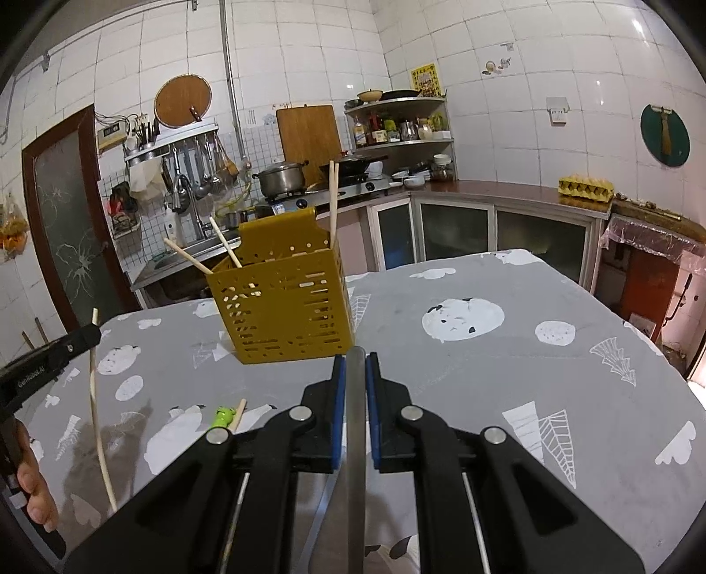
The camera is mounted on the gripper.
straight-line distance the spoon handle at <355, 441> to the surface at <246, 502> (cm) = 7.1
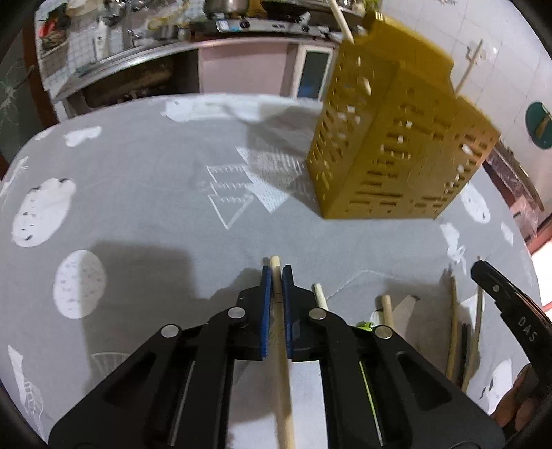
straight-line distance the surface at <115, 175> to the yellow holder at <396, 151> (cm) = 23.9
